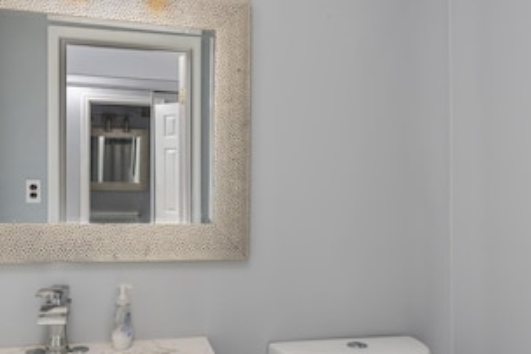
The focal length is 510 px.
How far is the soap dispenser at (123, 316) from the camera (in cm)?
132.2
